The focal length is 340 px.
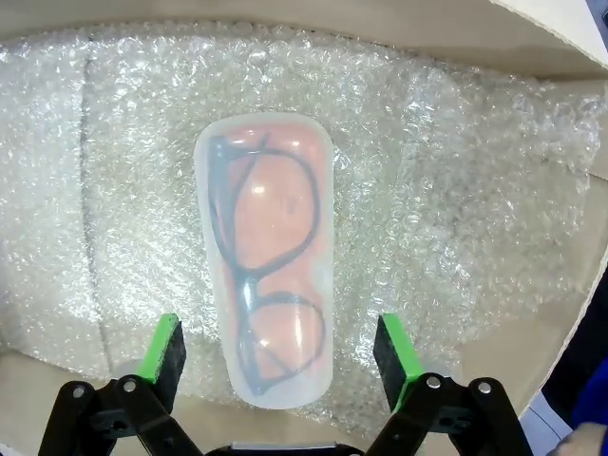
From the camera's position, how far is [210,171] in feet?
0.479

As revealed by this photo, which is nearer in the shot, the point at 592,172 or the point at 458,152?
the point at 592,172

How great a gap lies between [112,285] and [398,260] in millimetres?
169

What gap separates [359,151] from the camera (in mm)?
157

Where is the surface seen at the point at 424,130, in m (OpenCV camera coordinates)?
(0.057, -0.049, 0.152)

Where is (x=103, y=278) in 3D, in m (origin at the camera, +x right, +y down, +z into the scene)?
(-0.125, 0.028, 0.188)

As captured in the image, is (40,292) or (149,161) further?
(40,292)

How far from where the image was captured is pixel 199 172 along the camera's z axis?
14.8 cm

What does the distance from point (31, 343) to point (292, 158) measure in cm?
25.3

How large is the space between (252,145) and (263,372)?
0.126 meters

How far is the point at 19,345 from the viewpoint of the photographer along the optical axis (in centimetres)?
20.5

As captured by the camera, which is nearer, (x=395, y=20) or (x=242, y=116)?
(x=395, y=20)

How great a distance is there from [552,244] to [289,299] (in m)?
0.125

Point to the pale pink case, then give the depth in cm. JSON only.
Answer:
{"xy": [263, 256], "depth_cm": 16.1}

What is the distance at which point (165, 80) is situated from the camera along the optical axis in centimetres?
14.7

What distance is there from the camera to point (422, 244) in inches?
6.56

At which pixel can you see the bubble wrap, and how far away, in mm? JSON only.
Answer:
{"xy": [456, 218], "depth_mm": 155}

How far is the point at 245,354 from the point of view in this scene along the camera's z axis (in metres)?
0.182

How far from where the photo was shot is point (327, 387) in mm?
192
